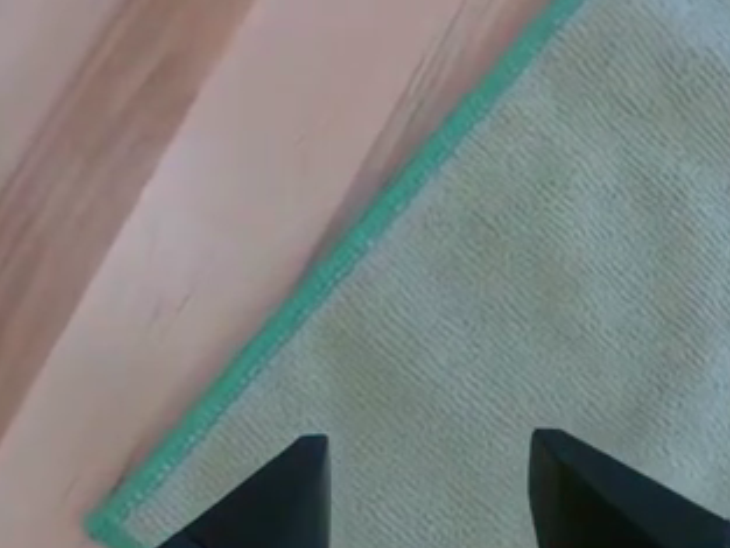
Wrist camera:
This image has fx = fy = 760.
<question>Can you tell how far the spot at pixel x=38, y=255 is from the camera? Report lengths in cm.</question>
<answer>The depth is 18.4 centimetres.</answer>
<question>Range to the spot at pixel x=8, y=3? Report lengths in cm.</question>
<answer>Estimated at 18.6 centimetres.</answer>
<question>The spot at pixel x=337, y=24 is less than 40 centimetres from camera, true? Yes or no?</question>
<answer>Yes.</answer>
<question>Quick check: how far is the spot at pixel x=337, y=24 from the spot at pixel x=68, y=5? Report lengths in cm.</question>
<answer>Just about 6.6 centimetres.</answer>
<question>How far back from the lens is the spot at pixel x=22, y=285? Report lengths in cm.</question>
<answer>The spot at pixel x=22, y=285 sits about 18.3 centimetres away.</answer>
